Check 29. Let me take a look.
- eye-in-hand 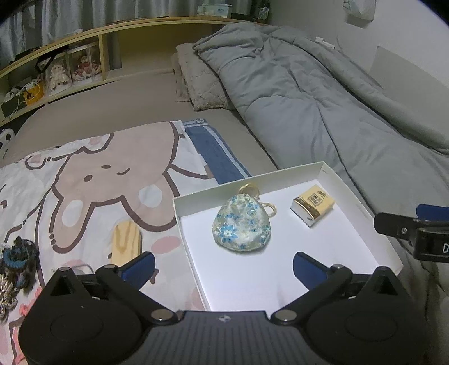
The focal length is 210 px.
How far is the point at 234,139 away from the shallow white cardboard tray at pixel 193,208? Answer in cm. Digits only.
29.6

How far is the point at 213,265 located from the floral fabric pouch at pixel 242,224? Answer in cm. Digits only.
7.6

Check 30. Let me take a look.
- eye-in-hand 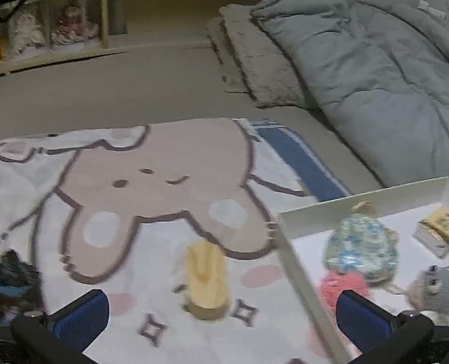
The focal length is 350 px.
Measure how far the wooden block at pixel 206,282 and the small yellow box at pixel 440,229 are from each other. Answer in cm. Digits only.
32.3

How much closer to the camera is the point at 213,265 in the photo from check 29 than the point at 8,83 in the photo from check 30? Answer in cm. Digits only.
54.5

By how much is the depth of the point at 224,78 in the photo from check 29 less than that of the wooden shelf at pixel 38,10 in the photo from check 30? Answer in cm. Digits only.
34.5

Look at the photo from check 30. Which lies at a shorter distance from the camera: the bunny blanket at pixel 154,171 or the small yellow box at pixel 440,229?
small yellow box

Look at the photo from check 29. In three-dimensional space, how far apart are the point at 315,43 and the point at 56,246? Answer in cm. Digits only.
98.3

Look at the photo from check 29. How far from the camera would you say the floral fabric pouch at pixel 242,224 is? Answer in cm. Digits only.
31.6

